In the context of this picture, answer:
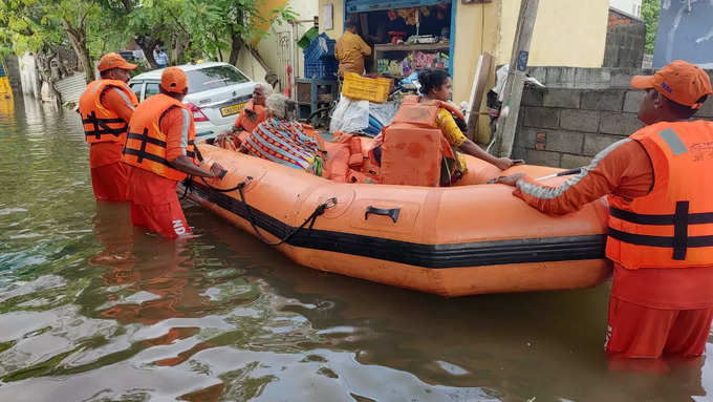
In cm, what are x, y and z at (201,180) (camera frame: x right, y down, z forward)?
(-146, -20, 495)

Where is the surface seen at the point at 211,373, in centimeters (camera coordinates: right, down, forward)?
(-70, 83, 254)

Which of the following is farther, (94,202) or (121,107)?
(94,202)

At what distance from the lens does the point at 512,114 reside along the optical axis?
226 inches

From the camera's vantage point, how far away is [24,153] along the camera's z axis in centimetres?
889

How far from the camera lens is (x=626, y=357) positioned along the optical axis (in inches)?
98.2

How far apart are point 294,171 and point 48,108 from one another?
19587mm

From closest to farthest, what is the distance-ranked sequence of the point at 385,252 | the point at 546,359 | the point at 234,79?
the point at 546,359 → the point at 385,252 → the point at 234,79

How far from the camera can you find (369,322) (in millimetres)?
3070

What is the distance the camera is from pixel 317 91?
10.2 metres

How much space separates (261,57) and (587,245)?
1154 centimetres

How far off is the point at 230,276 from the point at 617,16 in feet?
40.2

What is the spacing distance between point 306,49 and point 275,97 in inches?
241

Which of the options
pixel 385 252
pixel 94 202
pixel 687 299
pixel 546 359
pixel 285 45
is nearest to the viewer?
pixel 687 299

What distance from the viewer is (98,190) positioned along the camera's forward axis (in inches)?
211

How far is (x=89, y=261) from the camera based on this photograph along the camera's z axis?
3.97 m

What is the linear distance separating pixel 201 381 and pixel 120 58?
358cm

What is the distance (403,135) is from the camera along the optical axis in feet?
12.4

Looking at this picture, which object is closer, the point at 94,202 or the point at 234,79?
the point at 94,202

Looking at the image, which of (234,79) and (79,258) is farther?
(234,79)

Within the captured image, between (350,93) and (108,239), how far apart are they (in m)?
4.26

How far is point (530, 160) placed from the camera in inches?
236

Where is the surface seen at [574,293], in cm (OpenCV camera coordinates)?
(141, 60, 341)
